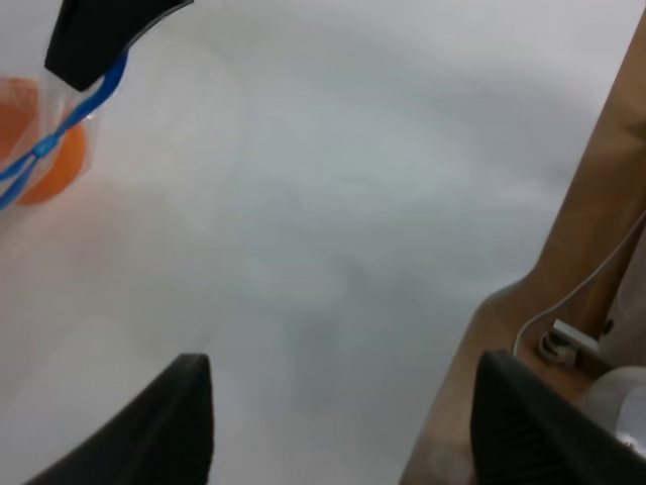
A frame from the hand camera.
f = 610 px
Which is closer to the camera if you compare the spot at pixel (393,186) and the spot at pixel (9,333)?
spot at pixel (9,333)

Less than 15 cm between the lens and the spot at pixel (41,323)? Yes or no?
no

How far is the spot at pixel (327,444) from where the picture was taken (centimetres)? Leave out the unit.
34.0

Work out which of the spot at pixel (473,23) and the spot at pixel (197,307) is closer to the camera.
spot at pixel (197,307)

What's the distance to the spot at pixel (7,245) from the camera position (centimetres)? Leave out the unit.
39.4

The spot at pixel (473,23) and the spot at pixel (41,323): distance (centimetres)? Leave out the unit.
41.3

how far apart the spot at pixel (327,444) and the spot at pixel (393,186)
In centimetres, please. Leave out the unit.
18.5

